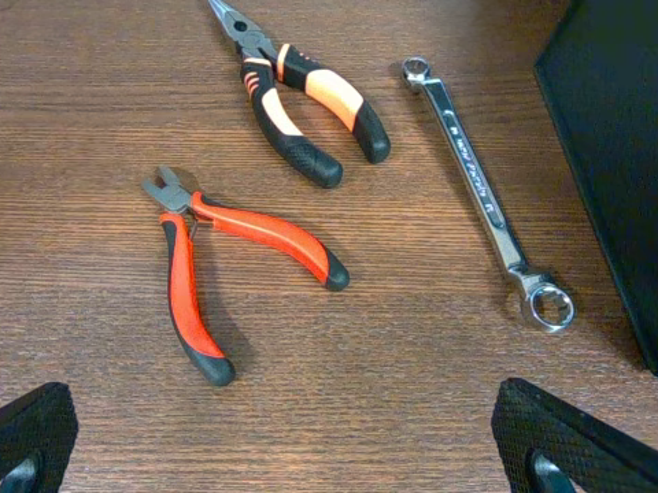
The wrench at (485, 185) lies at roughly 22 centimeters from the camera.
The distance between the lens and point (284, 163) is 23 centimeters.
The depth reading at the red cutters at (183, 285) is 18 centimeters.
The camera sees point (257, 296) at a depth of 20 centimeters.
